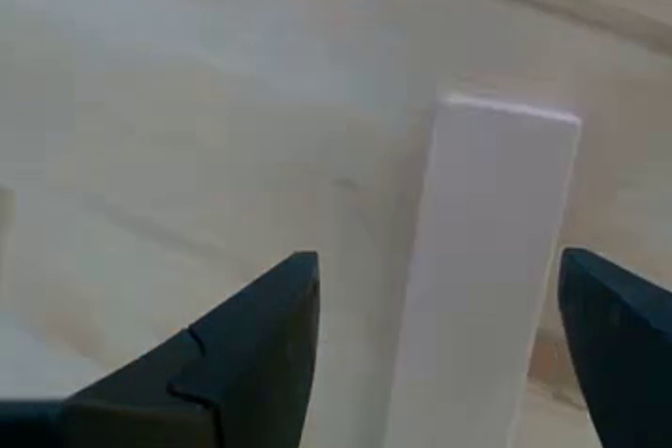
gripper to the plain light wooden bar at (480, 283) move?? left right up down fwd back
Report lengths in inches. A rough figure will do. 0 inches right, 1 inch down and 1 inch forward, relative to the hand.
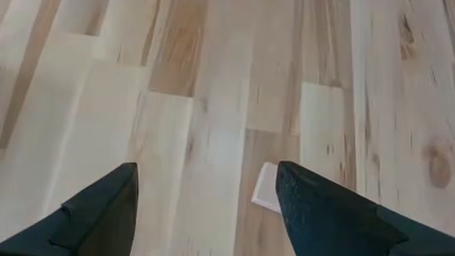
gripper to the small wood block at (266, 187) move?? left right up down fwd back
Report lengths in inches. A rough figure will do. 2 inches right, 3 inches down and 5 inches forward, relative to the hand.
